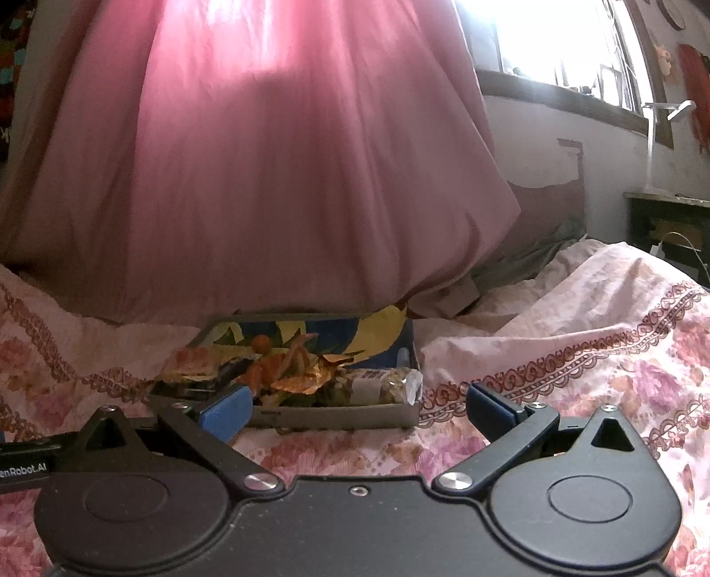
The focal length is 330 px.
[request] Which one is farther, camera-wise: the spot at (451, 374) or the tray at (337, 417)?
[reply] spot at (451, 374)
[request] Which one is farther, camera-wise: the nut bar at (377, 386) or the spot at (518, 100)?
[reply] spot at (518, 100)
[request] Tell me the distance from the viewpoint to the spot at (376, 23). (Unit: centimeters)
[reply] 54.1
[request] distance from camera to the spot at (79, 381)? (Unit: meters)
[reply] 0.391
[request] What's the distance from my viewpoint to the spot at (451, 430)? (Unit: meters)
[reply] 0.348
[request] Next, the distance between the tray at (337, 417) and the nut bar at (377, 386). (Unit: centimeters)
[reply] 5.8
